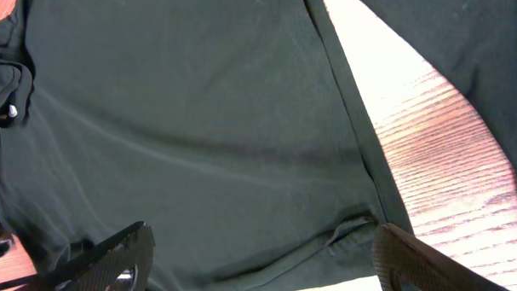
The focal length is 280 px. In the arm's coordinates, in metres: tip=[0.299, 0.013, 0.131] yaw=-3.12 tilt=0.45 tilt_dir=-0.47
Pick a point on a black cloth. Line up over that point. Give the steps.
Black cloth: pixel (458, 20)
Where the gripper would land: (332, 144)
Offset right in the picture ≈ 0.073 m
Offset up in the picture ≈ 0.087 m
Picture right, in the arm's axes = (cos(yaw), sin(yaw)) = (cos(-3.12), sin(-3.12)) = (-1.000, -0.022)
Picture up, in the arm's axes = (-sin(yaw), cos(yaw)) = (0.022, -1.000)
Move = offset right · picture right + offset up · picture up = 0.073 · (-1.000, -0.022) + 0.087 · (0.022, -1.000) = (-0.071, -0.089) m
New position = tip + move = (0.299, 0.013) + (-0.071, -0.089) = (0.228, -0.076) m
Length of the move = √((-0.071)² + (-0.089)²) = 0.114 m
Lined up to begin with (within 0.02 m)? 0.114 ≥ 0.02, so no
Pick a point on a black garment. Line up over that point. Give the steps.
Black garment: pixel (190, 128)
Where the gripper would land: (332, 144)
Offset right in the picture ≈ -0.142 m
Offset up in the picture ≈ 0.002 m
Picture right, in the arm's axes = (cos(yaw), sin(yaw)) = (cos(-3.12), sin(-3.12)) = (-1.000, -0.022)
Picture up, in the arm's axes = (-sin(yaw), cos(yaw)) = (0.022, -1.000)
Move = offset right · picture right + offset up · picture up = -0.142 · (-1.000, -0.022) + 0.002 · (0.022, -1.000) = (0.142, 0.001) m
New position = tip + move = (0.299, 0.013) + (0.142, 0.001) = (0.441, 0.014) m
Length of the move = √(0.142² + 0.001²) = 0.142 m
Lined up to begin with (within 0.02 m)? 0.142 ≥ 0.02, so no
